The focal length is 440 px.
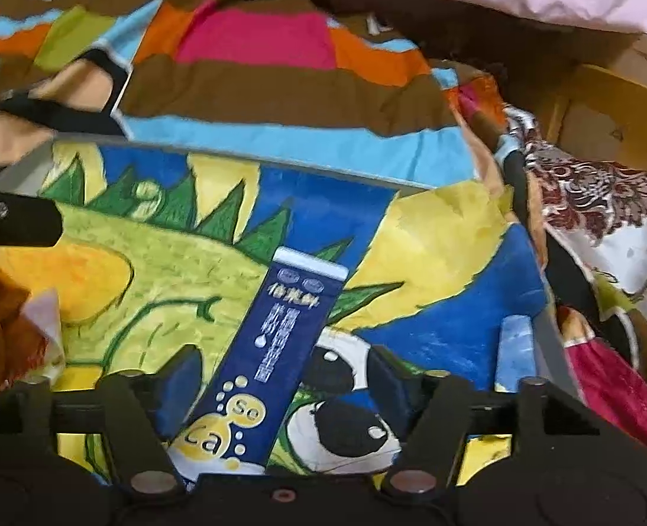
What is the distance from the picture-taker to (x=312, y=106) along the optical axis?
0.37 m

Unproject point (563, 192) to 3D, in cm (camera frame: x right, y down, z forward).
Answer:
(22.7, -6.3, 36.9)

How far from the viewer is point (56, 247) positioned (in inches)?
9.78

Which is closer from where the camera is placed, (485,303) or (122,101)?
(485,303)

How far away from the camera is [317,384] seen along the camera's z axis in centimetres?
20.6

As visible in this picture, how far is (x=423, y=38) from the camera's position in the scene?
62.6cm

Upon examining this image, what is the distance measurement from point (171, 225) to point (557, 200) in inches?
12.72

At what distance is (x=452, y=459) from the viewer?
64 millimetres

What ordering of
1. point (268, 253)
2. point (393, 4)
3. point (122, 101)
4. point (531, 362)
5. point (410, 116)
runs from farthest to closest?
point (393, 4), point (410, 116), point (122, 101), point (268, 253), point (531, 362)

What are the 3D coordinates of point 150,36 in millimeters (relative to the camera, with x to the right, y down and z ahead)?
(-162, -216, 359)

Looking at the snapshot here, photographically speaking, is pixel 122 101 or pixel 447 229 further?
pixel 122 101

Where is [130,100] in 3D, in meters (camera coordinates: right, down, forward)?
(-0.163, -0.139, 0.334)

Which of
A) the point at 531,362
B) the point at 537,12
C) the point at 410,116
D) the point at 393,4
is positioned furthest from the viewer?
the point at 393,4

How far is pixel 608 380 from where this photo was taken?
0.19m

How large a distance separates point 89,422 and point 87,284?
7.04 inches

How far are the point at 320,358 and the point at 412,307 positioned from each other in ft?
0.23

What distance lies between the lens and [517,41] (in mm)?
597

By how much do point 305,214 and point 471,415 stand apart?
0.768 ft

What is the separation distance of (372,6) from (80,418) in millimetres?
587

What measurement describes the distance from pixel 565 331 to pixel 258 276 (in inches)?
7.11

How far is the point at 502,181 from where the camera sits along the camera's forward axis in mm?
342

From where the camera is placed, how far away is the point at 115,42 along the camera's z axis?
34.5 cm

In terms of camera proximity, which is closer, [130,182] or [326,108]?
[130,182]
